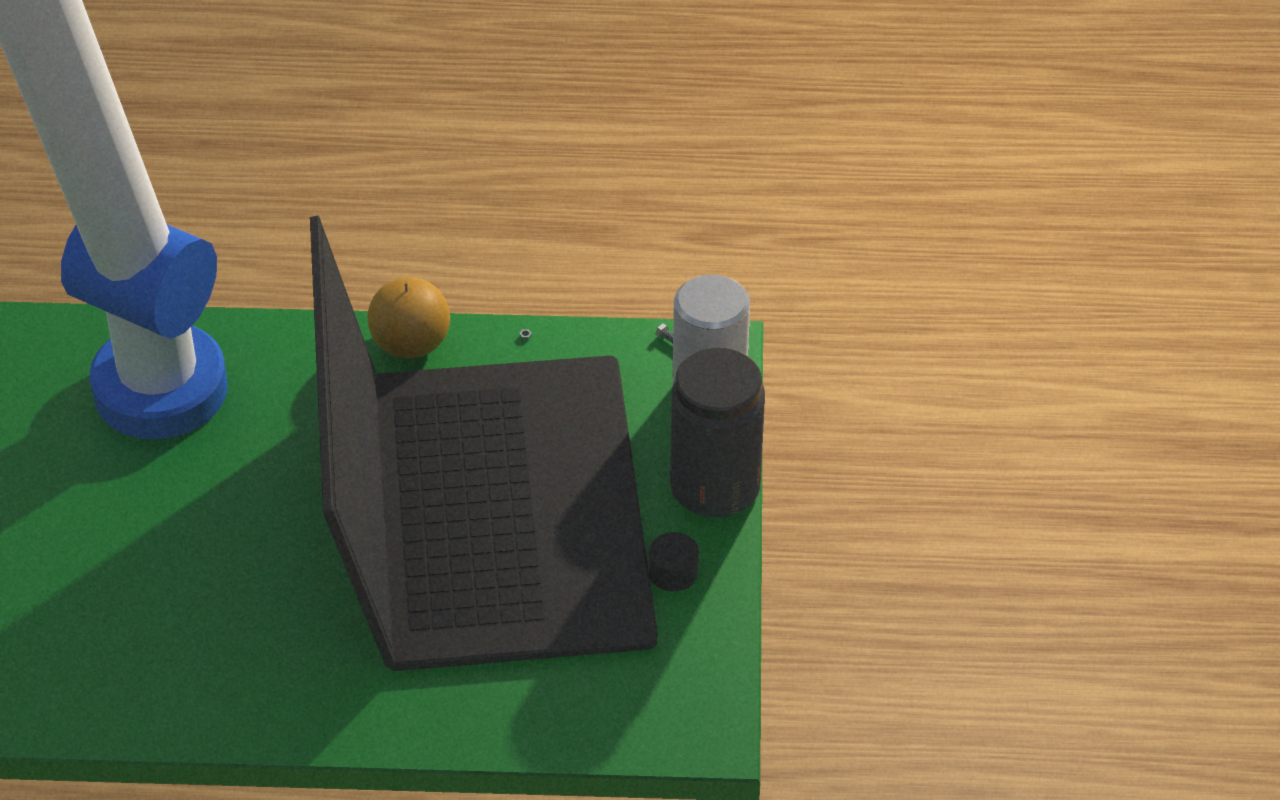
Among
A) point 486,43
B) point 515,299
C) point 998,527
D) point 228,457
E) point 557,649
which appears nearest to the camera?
point 557,649

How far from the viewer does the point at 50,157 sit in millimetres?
2282

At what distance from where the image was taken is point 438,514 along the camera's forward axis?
2450 millimetres

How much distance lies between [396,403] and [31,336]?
0.352 m

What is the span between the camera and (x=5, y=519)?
2.462 meters

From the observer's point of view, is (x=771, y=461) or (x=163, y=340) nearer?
(x=163, y=340)

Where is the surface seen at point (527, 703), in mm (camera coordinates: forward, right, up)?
(2331, -91, -247)

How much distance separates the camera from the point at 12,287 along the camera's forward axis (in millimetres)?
3727

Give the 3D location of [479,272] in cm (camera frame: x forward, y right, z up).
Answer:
(374.8, -21.0, 16.7)

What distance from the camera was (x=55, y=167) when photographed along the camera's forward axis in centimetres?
229.2

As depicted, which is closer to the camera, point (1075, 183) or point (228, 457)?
point (228, 457)

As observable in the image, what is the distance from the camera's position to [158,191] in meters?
3.851

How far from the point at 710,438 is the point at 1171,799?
104.7 centimetres

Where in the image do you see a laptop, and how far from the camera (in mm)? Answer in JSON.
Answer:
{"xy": [479, 499], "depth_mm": 2462}

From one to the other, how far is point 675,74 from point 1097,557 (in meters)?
1.006

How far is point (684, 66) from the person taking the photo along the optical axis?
158.54 inches

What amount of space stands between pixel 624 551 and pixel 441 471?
18.2 cm

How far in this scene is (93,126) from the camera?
2.243 meters
